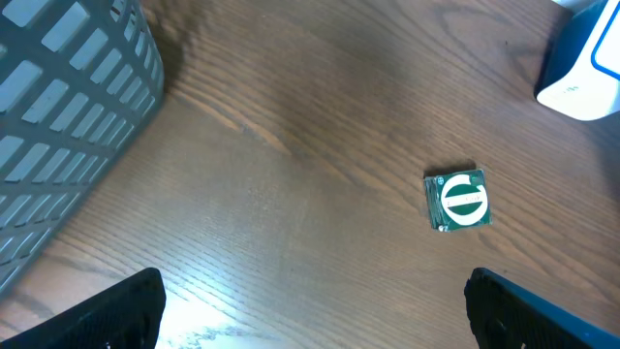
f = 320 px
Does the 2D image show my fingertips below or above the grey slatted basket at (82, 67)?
Below
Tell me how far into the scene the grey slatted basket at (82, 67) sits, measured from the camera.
6.8 inches
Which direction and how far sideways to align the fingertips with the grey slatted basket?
Left 5.0 inches
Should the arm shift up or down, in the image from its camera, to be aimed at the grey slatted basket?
Up
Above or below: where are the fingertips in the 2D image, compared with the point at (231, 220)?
Below
